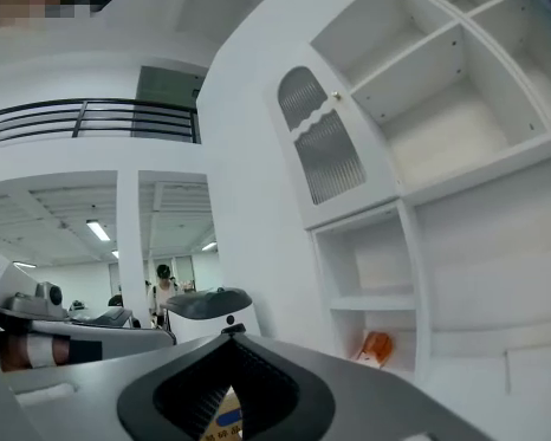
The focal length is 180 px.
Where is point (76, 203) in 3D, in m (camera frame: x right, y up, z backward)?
(-2.788, 0.383, -1.620)

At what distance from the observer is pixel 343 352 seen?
1.673 feet

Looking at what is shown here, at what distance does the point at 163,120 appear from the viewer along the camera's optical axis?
1.974m

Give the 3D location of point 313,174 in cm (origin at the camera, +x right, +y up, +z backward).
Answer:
(12.0, 14.4, -56.8)

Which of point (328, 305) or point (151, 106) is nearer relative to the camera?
point (328, 305)

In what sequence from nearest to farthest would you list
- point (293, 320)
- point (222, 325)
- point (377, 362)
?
point (377, 362), point (222, 325), point (293, 320)

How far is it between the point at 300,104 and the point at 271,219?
2.132 ft

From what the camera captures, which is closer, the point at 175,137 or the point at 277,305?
the point at 277,305

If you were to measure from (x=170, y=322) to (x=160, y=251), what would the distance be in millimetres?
3618

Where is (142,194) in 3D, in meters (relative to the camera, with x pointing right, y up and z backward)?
(-1.794, 0.425, -2.051)

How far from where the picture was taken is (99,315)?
19.10 inches

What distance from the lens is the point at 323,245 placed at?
586mm

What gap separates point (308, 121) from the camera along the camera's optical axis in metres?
0.571

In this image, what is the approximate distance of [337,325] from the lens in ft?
1.718

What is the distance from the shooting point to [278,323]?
101.5cm

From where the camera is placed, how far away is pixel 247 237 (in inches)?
51.01

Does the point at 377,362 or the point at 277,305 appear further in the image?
the point at 277,305

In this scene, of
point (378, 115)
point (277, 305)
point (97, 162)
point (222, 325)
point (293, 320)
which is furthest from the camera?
point (97, 162)

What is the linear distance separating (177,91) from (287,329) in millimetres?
4815

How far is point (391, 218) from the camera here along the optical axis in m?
0.579

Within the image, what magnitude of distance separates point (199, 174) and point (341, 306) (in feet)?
6.255

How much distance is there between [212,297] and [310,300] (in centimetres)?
52.1

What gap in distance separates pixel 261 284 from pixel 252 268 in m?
0.145
